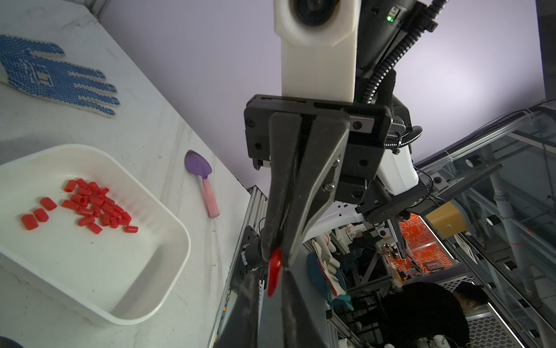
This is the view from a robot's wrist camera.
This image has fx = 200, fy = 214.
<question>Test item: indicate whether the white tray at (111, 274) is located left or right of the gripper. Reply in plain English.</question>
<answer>Left, judging by the image.</answer>
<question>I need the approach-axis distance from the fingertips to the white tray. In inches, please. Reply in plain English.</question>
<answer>Something like 5.5in.</answer>
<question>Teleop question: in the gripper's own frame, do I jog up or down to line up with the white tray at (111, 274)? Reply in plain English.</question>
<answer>You'd move down.</answer>
